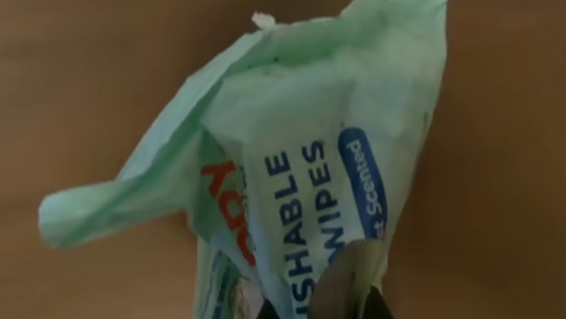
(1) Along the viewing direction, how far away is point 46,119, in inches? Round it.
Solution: That's 7 in.
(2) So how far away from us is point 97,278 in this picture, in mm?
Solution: Its depth is about 171 mm.
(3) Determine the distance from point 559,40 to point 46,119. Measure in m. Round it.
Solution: Approximately 0.20 m.
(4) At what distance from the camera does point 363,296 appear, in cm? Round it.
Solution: The camera is 8 cm from point 363,296.
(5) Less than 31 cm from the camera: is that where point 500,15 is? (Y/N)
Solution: Y
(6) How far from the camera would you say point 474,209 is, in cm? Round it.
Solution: Depth: 18 cm.
